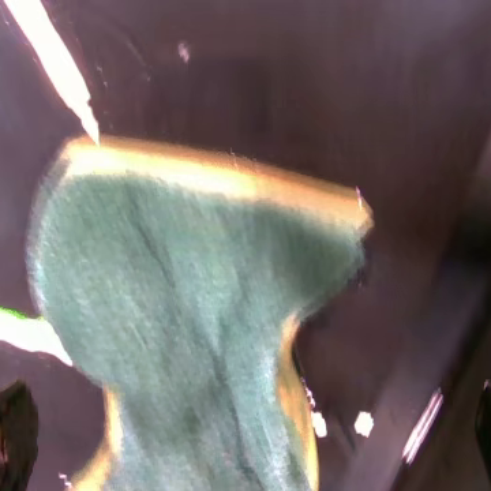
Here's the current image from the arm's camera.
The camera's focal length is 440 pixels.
[request] How far must the end effector travel sideways and vertically to aim directly at the sponge in m? A rough figure will do.
[reply] 0.01 metres left and 0.03 metres up to line up with the sponge.
